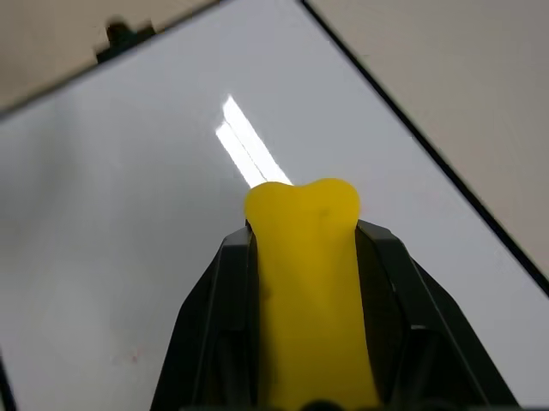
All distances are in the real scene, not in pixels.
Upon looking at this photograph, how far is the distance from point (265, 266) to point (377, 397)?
0.129 feet

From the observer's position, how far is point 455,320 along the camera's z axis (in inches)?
2.50

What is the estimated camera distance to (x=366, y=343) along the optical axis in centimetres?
8.0

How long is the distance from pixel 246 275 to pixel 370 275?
0.098 ft

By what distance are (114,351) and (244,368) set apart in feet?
0.295

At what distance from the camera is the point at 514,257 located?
11.8cm

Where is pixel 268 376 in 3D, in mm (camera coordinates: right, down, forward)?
(0, 40, 78)

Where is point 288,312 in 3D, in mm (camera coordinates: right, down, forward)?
(5, 27, 84)

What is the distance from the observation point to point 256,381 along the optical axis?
0.067 meters

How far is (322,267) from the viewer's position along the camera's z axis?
89 mm

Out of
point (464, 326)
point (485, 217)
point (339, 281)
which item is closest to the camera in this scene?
point (464, 326)

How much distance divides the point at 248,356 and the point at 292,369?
20 mm

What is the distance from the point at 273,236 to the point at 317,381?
0.120 feet

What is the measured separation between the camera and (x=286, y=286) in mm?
86

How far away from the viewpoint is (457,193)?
0.126m

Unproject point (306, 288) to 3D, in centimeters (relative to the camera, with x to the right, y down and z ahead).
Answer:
(0.9, 2.1, 8.6)

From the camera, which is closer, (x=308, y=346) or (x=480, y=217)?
(x=308, y=346)

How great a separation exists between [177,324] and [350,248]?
0.160 ft

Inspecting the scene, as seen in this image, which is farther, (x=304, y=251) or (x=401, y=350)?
(x=304, y=251)

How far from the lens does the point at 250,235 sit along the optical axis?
3.52 inches

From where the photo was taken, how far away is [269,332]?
0.082 metres

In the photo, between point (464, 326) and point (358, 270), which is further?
point (358, 270)

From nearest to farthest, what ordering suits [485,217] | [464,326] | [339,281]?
[464,326], [339,281], [485,217]
